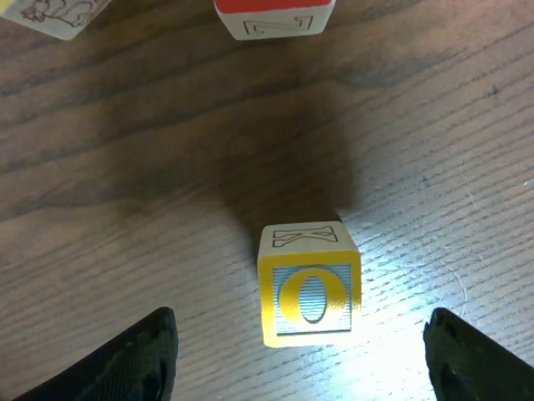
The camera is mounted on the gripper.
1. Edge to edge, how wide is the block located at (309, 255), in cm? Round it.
3 cm
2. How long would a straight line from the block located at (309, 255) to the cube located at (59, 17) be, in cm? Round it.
10 cm
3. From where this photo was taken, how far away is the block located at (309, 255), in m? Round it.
0.10 m
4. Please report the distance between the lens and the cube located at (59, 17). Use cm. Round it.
10 cm
